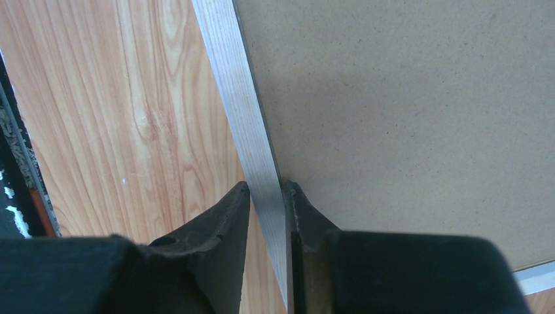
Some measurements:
Work out how far the point at column 466, row 297 is from the camera's viewpoint. [metres] Reply in plain English.
Answer: It's 0.029m away.
Find out if the point at column 450, row 214 is farther than 0.1m from the camera
Answer: Yes.
Does the point at column 541, row 238 fall at a range of less than 0.11m from the camera?
Answer: No.
how far is the point at column 29, row 120 from the point at column 384, row 142 in real life
[metres] Reply in plain English.
Answer: 0.181m
The point at column 430, row 218 and the point at column 60, row 119: which of them is farther from the lens? Reply in plain English.
Answer: the point at column 430, row 218
Let me know the depth of the point at column 29, row 120. [metres] Reply in plain English.
Answer: 0.133m or so.
For the log: distance between the point at column 60, row 119 and the point at column 430, row 218 in metres? Reply in plain English.
Answer: ~0.217m
How far away from the viewer does the point at column 384, row 142 sit in metres? Reply in plain English.
Answer: Roughly 0.157m.
